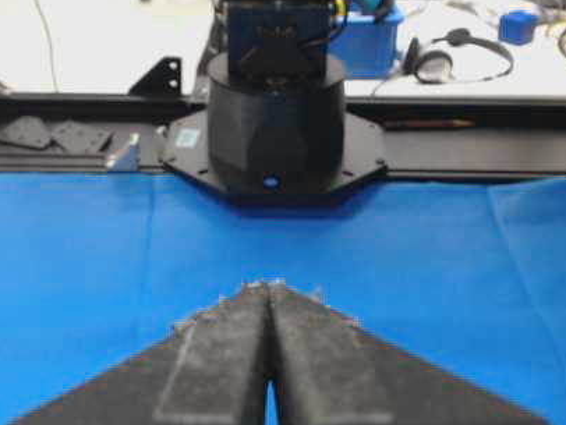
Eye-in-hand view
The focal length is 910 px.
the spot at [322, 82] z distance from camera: 723 mm
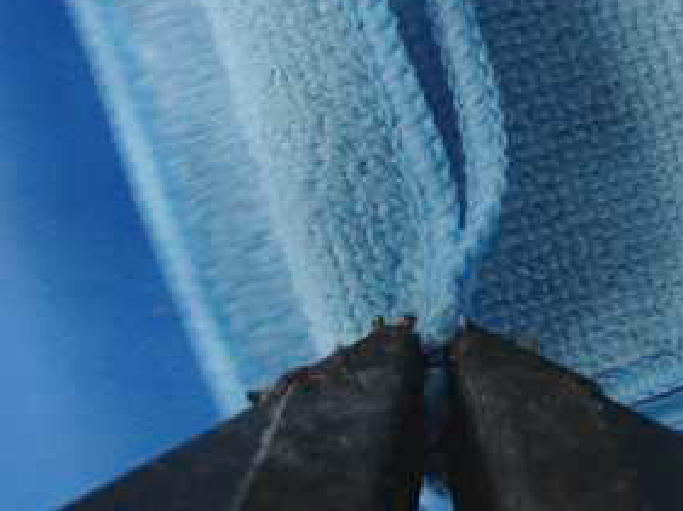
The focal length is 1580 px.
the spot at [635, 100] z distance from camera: 187 mm
